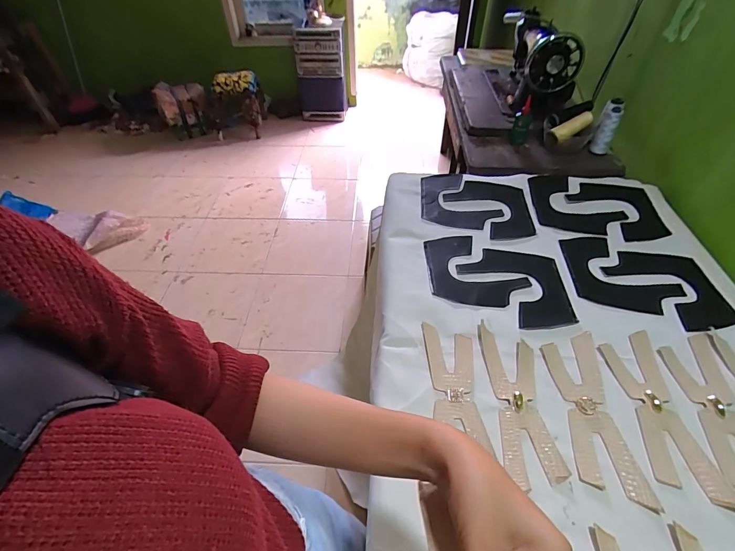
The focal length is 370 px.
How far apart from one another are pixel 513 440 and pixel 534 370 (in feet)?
0.363

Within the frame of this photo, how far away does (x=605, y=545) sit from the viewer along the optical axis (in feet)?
1.304

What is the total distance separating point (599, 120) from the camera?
2.951 ft

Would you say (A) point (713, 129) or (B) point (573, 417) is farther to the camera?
(A) point (713, 129)

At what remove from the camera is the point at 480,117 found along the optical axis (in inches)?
42.43

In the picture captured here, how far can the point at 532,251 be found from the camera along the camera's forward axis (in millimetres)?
712

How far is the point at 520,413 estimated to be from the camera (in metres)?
0.499

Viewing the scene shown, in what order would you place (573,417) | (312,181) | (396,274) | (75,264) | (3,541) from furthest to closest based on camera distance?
(312,181) → (396,274) → (573,417) → (75,264) → (3,541)

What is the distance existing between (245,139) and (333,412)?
251.6 centimetres

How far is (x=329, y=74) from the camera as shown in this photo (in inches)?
93.62

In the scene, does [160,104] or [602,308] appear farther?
[160,104]

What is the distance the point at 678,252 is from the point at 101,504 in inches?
34.52

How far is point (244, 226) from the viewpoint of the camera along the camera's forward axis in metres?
1.874

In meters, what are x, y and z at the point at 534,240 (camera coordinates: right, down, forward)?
(0.330, -0.069, 0.733)

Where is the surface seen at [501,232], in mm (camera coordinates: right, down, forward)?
(273, -88, 755)

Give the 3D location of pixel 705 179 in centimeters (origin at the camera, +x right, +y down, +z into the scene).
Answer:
(67.6, -19.3, 73.9)

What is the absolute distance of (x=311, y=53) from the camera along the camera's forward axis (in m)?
2.318

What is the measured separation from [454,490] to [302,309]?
4.294 ft

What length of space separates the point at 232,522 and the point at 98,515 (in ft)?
0.192

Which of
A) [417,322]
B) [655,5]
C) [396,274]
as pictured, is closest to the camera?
[417,322]

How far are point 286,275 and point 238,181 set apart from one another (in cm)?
82.8

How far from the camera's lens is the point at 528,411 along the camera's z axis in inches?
19.68

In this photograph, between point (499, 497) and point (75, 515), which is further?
point (499, 497)
